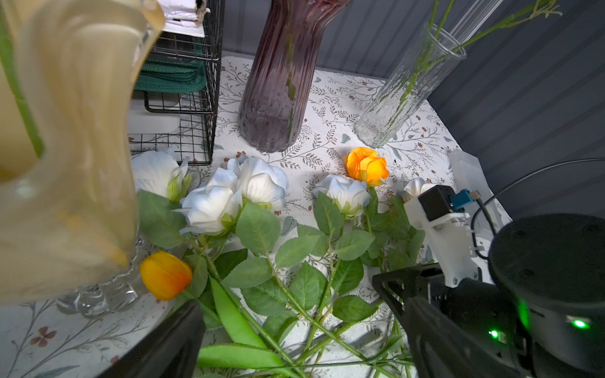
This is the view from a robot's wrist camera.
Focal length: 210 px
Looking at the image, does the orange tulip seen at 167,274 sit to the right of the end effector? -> no
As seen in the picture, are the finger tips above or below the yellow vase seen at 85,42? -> The finger tips appear below the yellow vase seen at 85,42 in the picture.
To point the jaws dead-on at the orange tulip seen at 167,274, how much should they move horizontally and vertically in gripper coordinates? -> Go 12.4 centimetres left and 6.5 centimetres down.
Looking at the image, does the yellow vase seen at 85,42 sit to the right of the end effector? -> no
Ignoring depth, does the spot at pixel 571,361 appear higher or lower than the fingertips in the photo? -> The spot at pixel 571,361 is lower in the photo.
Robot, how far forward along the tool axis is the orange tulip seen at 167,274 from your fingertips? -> About 7.7 centimetres, forward only.
